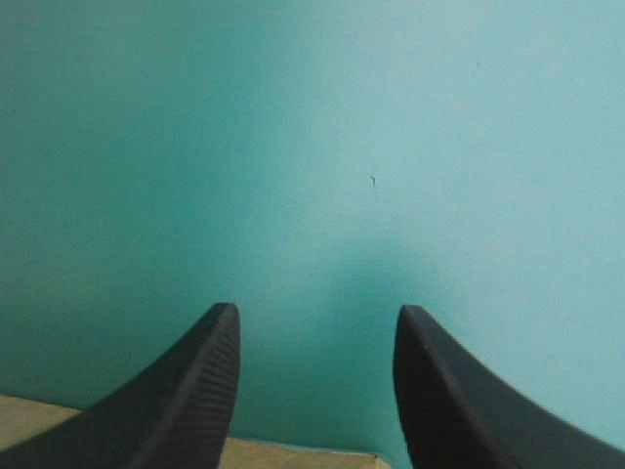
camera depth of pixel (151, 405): 0.07 m
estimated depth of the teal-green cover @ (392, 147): 0.28 m
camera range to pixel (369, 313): 0.27 m
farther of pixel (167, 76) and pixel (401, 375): pixel (167, 76)
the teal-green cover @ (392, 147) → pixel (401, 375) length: 0.19 m
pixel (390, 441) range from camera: 0.26 m
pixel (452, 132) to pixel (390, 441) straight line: 0.17 m
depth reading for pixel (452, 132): 0.28 m
